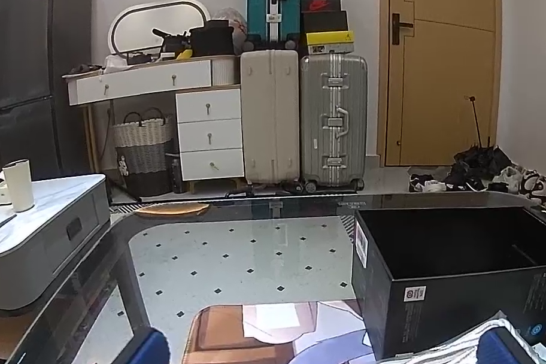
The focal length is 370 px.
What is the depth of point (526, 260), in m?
0.312
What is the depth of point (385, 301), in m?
0.212
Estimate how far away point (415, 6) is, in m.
2.081
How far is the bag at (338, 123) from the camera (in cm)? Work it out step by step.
Real size ≈ 34.0 cm
Edge pixels: (300, 123), (366, 123)
Size in the image = 366 - 300 = 66 px
Distance from the camera = focal length · real size / size in the image = 370 · 34.0 / 66 = 190.6 cm
